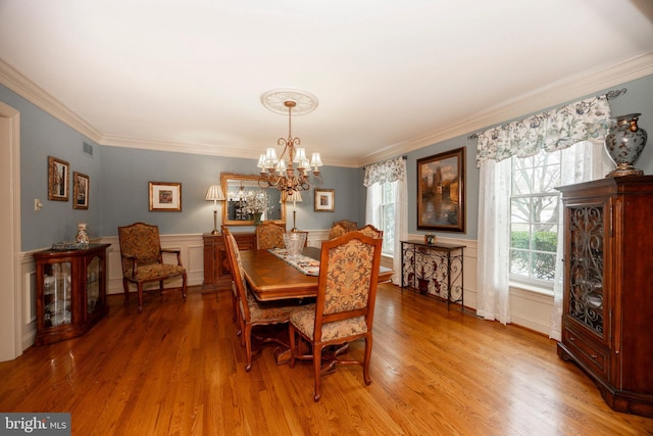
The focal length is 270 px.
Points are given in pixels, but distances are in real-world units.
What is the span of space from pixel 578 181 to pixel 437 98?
146 centimetres

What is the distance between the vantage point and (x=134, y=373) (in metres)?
2.07

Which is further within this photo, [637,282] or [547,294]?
[547,294]

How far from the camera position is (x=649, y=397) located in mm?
1627

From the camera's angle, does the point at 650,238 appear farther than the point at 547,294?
No

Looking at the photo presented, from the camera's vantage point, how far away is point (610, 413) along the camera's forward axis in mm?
1657

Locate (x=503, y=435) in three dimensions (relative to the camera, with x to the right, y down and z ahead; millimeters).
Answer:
(974, 1196, 1494)

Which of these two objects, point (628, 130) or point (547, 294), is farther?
point (547, 294)

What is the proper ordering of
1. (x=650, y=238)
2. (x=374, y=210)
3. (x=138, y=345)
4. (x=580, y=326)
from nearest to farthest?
1. (x=650, y=238)
2. (x=580, y=326)
3. (x=138, y=345)
4. (x=374, y=210)

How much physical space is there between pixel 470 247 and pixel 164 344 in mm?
3570

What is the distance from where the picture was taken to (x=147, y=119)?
11.0ft

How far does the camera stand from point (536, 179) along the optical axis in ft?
9.43

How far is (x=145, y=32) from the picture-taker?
1726mm

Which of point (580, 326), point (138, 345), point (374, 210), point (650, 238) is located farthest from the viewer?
point (374, 210)

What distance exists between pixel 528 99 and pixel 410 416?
3046 millimetres

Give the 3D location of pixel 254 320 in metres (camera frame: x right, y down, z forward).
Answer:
(-0.57, 0.81, 2.16)

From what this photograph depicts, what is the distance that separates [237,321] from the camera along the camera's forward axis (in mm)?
2914

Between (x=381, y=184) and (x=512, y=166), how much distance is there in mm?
2324

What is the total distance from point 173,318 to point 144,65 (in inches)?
103

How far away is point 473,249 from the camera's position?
11.2ft

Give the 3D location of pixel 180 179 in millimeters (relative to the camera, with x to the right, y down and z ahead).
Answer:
(-2416, -640, 4480)

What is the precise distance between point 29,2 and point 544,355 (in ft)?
14.1

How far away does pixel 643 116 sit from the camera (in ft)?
6.88
